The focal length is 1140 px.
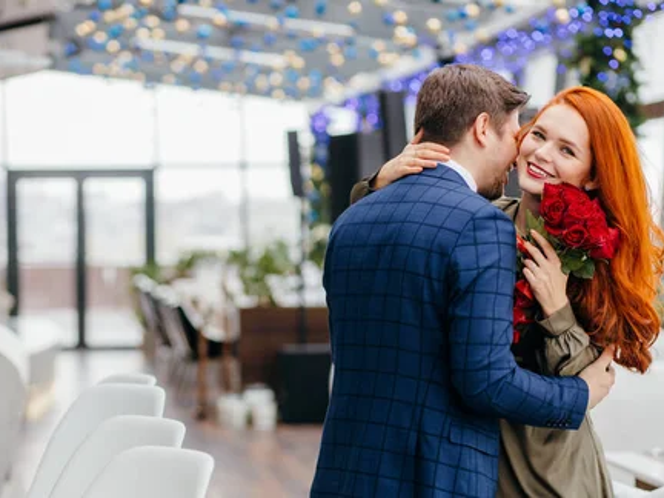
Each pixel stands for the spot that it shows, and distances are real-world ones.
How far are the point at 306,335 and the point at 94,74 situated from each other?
8159mm

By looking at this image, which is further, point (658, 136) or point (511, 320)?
point (658, 136)

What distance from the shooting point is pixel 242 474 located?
23.5ft

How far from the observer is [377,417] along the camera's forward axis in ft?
6.28

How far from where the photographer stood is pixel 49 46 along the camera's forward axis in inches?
569

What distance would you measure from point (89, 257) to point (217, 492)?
10160 mm

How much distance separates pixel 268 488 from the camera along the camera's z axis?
6.74 meters

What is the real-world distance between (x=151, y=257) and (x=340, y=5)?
6269 mm

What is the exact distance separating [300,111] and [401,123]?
10.2 meters

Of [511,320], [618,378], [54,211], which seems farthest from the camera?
[54,211]

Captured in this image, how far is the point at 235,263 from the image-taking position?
1239 centimetres

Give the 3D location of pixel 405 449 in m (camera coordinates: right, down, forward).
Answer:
(0.12, 0.34, 1.90)

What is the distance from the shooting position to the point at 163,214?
16.8 metres

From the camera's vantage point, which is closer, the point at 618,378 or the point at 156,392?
the point at 156,392

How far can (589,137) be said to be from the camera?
1966mm

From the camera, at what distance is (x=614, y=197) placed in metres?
1.95

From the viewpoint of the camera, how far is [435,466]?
187 centimetres

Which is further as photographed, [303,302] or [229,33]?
[229,33]

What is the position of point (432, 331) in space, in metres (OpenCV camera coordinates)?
(0.17, 0.14, 1.88)

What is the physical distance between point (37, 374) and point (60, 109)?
7.53m

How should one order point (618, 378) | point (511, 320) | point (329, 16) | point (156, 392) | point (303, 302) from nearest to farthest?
point (511, 320) → point (156, 392) → point (618, 378) → point (303, 302) → point (329, 16)

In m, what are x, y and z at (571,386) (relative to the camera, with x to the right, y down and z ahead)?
(0.39, 0.23, 1.87)

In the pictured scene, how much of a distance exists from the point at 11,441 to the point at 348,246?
14.0ft
